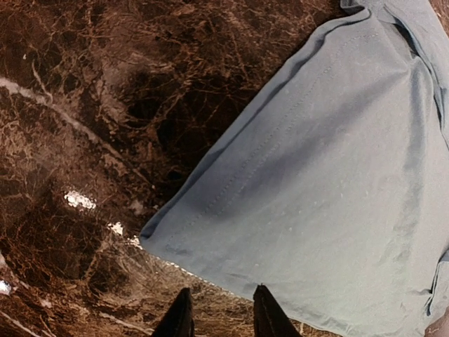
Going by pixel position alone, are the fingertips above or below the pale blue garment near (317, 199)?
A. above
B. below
B
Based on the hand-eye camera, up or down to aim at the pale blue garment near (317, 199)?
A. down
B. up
B
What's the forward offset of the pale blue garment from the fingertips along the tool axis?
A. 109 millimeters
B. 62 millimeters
B
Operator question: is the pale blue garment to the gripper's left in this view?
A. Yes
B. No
B
